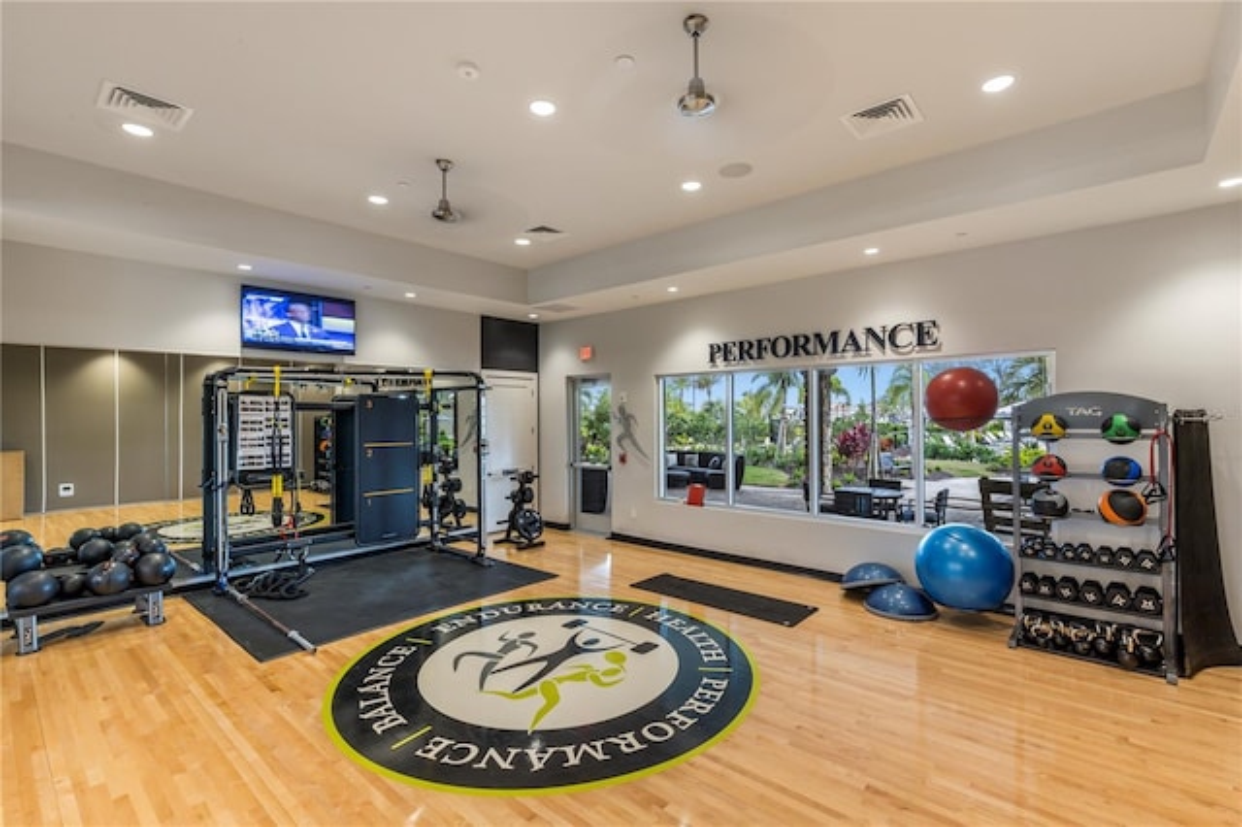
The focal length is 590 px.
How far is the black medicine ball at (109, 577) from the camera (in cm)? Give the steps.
Edges: (84, 579), (133, 579)
Physical size ≈ 37.7 cm
Size in pixels = 133 − 84 = 49 px
Depth = focal length × physical size ÷ size in pixels = 590 × 37.7 ÷ 49 = 453.9 cm
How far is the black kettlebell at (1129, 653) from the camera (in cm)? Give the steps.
Edges: (1128, 632), (1129, 670)
Physical size ≈ 25.1 cm
Size in pixels = √((1129 − 1128)² + (670 − 632)²) = 38 px
Depth = focal length × physical size ÷ size in pixels = 590 × 25.1 ÷ 38 = 389.7 cm
